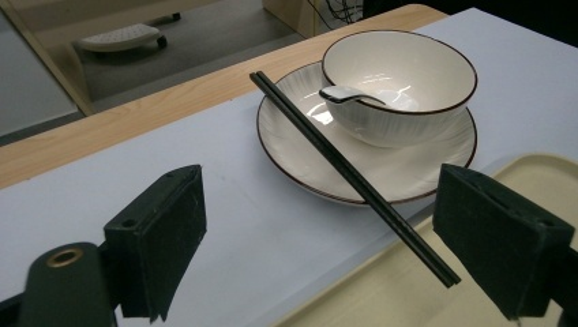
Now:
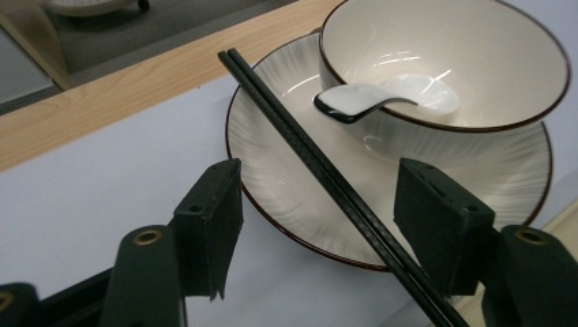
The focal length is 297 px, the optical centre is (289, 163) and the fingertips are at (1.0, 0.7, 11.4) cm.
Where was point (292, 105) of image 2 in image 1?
[303, 109]
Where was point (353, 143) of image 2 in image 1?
[348, 133]
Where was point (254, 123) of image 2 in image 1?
[275, 122]
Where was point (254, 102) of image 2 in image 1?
[276, 106]
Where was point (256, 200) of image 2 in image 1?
[281, 166]
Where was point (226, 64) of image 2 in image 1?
[256, 81]
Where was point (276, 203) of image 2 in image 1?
[294, 171]
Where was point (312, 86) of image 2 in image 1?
[316, 98]
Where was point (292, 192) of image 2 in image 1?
[304, 167]
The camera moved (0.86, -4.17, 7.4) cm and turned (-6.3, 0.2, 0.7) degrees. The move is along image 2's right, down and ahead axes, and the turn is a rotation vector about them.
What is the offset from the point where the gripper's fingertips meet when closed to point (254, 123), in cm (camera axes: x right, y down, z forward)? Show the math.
Same point in image 1: (275, 122)
Lens distortion: small
Corrected for the turn = (275, 122) rotated by (6.3, -0.2, -0.7) degrees = (273, 88)
Disparity in y = 88 − 123 = -35 px
Pixels from centre = 88 − 163 = -75 px
Depth = (focal length × move down − pixels from centre × move ahead) ÷ disparity = (297 × (-4.17) − (-75) × 7.4) ÷ (-35) = (-1238.49 − (-555)) ÷ (-35) = -683.49 ÷ (-35) = 19.5 cm
Right of the camera = (x − centre x) × depth ÷ focal length = (254 − 289) × 19.5 ÷ 297 = -2.3 cm
Down from the camera = (y − centre y) × depth ÷ focal length = (123 − 163) × 19.5 ÷ 297 = -2.6 cm
From the fingertips = (right, down, depth) − fingertips = (-2.3, -2.6, 19.5) − (1.0, 0.7, 11.4) = (-3.3, -3.3, 8.1) cm
Between the fingers? no
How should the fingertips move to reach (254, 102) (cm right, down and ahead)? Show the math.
Same point in image 1: (276, 106)
Lens distortion: small
Corrected for the turn = (276, 106) rotated by (6.3, -0.2, -0.7) degrees = (274, 71)
Disparity in y = 71 − 102 = -31 px
Pixels from centre = 71 − 163 = -92 px
Depth = (focal length × move down − pixels from centre × move ahead) ÷ disparity = (297 × (-4.17) − (-92) × 7.4) ÷ (-31) = (-1238.49 − (-680.8)) ÷ (-31) = -557.69 ÷ (-31) = 18.0 cm
Right of the camera = (x − centre x) × depth ÷ focal length = (254 − 289) × 18.0 ÷ 297 = -2.1 cm
Down from the camera = (y − centre y) × depth ÷ focal length = (102 − 163) × 18.0 ÷ 297 = -3.7 cm
From the fingertips = (right, down, depth) − fingertips = (-2.1, -3.7, 18.0) − (1.0, 0.7, 11.4) = (-3.1, -4.4, 6.6) cm
Between the fingers? no
